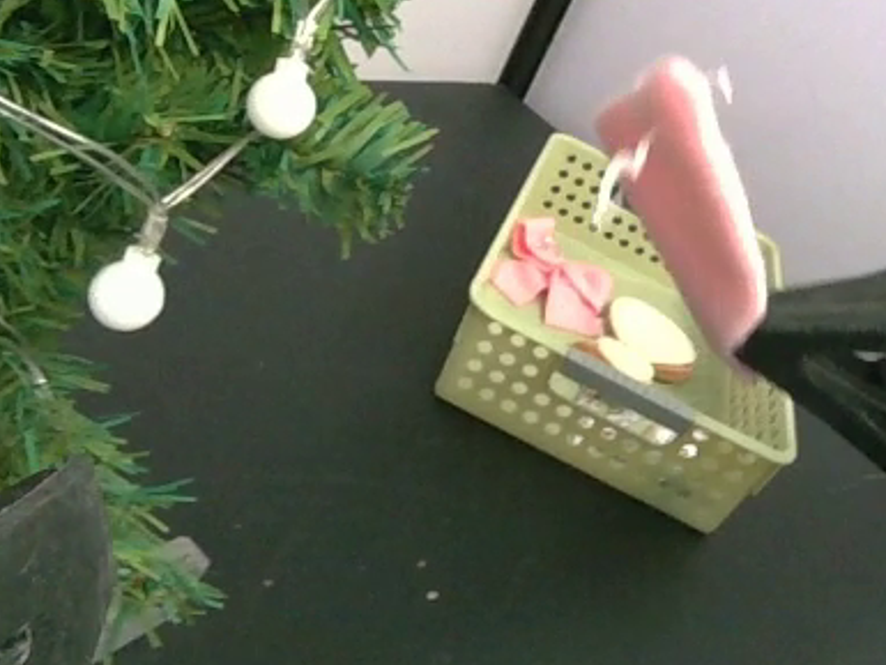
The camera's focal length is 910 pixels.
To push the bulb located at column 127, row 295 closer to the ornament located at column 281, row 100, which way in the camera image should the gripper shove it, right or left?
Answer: right
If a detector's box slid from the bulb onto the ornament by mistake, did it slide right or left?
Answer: right
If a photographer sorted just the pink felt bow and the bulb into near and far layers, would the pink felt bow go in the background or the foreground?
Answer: the background
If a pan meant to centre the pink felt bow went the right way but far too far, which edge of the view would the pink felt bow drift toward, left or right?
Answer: left
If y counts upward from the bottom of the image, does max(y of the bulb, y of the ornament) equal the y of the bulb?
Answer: no
